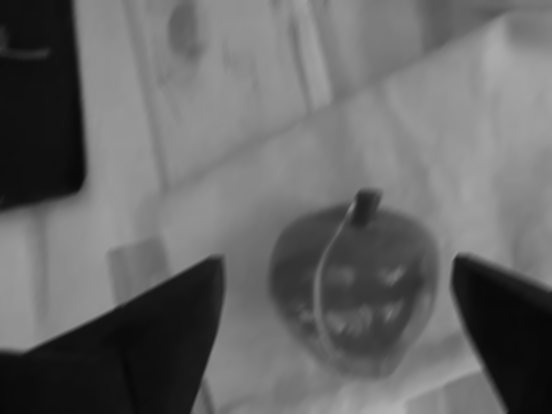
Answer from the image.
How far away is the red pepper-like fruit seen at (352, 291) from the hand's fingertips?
0.8cm

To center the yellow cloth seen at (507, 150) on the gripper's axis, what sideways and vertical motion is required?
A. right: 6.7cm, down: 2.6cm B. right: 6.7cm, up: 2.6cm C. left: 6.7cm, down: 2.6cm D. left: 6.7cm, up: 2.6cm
B

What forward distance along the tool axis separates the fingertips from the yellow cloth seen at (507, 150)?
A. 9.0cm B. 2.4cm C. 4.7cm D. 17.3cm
C

